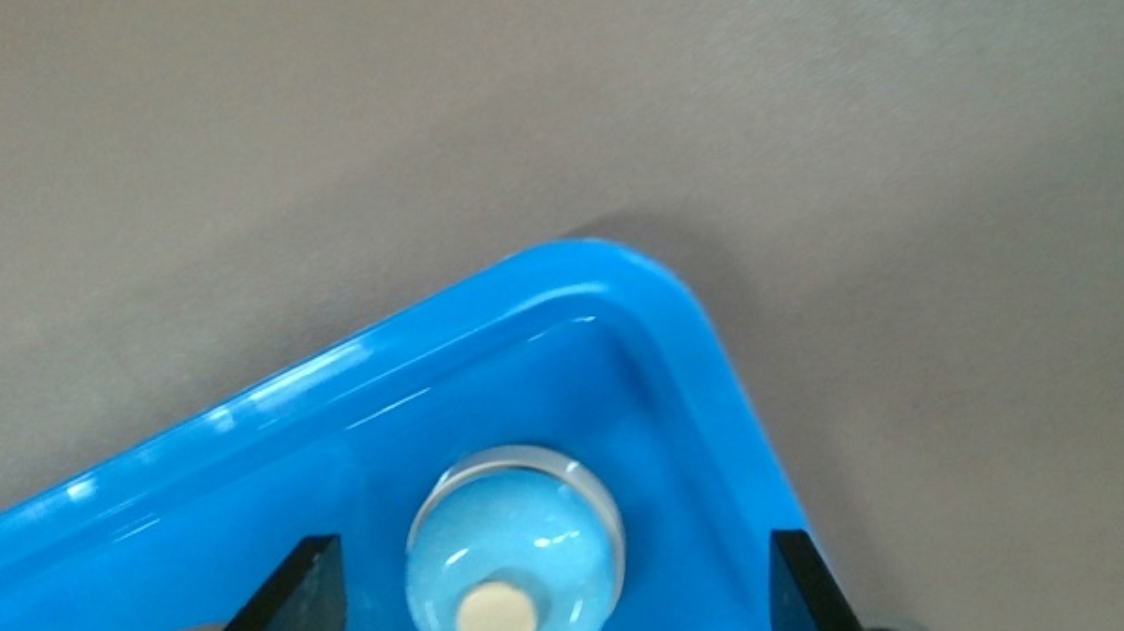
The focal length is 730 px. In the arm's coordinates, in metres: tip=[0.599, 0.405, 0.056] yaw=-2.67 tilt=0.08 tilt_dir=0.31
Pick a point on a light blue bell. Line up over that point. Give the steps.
Light blue bell: pixel (516, 566)
Going straight down, the gripper lands at: (578, 467)
Gap right in the image ~ -0.014 m
Gap up in the image ~ -0.017 m
Image right, in the arm's axes = (cos(yaw), sin(yaw)) = (cos(-2.67), sin(-2.67)) = (-0.891, -0.454)
Image up, in the arm's axes = (-sin(yaw), cos(yaw)) = (0.454, -0.891)
Move = gap right * image right + gap up * image up = -0.014 * (-0.891, -0.454) + (-0.017) * (0.454, -0.891) = (0.005, 0.022) m
New position = tip + move = (0.599, 0.405) + (0.005, 0.022) = (0.604, 0.427) m
Distance to move = sqrt(0.005**2 + 0.022**2) = 0.023 m
Lined up before moving (within 0.02 m)? 0.023 >= 0.02, so no
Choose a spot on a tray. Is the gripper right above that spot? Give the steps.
Tray: pixel (283, 429)
Going straight down, the gripper lands at: (578, 467)
Gap right in the image ~ -0.078 m
Gap up in the image ~ 0.017 m
Image right, in the arm's axes = (cos(yaw), sin(yaw)) = (cos(-2.67), sin(-2.67)) = (-0.891, -0.454)
Image up, in the arm's axes = (-sin(yaw), cos(yaw)) = (0.454, -0.891)
Move = gap right * image right + gap up * image up = -0.078 * (-0.891, -0.454) + 0.017 * (0.454, -0.891) = (0.077, 0.020) m
New position = tip + move = (0.599, 0.405) + (0.077, 0.020) = (0.676, 0.425) m
Distance to move = sqrt(0.077**2 + 0.020**2) = 0.080 m
Lined up (within 0.02 m)? 0.080 >= 0.02, so no
